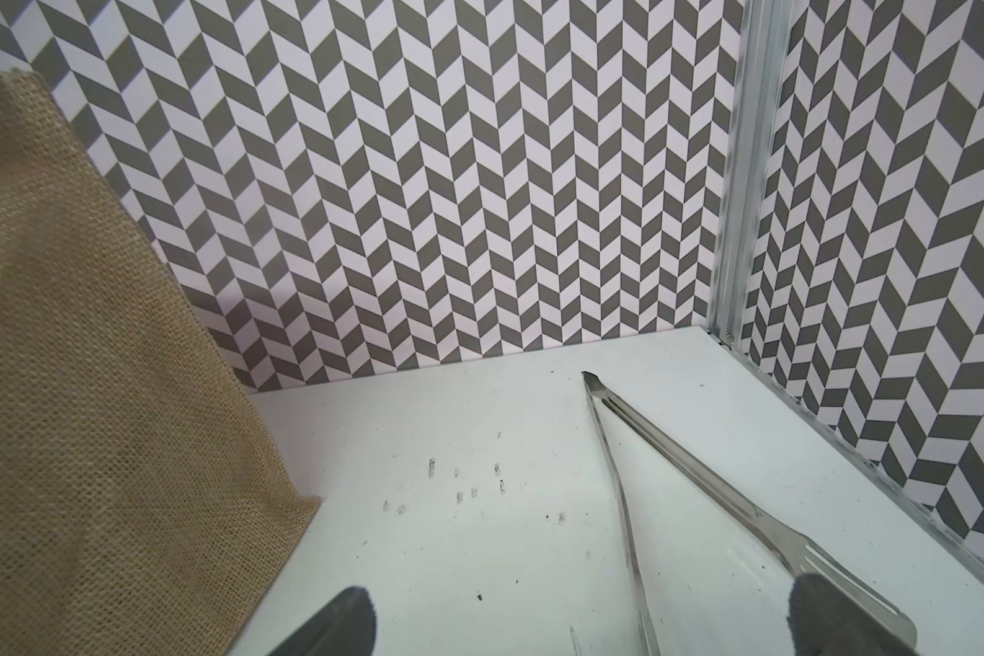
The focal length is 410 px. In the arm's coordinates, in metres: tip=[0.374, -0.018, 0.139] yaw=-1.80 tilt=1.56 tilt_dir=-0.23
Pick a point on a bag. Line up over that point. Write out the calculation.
Bag: pixel (57, 400)
Going straight down, the gripper lands: below the image
Gap right in the image: about -0.197 m
Gap up in the image: about 0.078 m
Image right, in the arm's axes = (cos(yaw), sin(yaw)) = (cos(-1.80), sin(-1.80)) = (-0.227, -0.974)
Image up, in the arm's axes = (-sin(yaw), cos(yaw)) = (0.974, -0.227)
Move = gap right * image right + gap up * image up = -0.197 * (-0.227, -0.974) + 0.078 * (0.974, -0.227) = (0.121, 0.174) m
Goal = tip + move = (0.374, -0.018) + (0.121, 0.174) = (0.495, 0.156) m
Length of the move = sqrt(0.121^2 + 0.174^2) = 0.212 m
Lined up to begin with (within 0.02 m)? 0.212 >= 0.02, so no
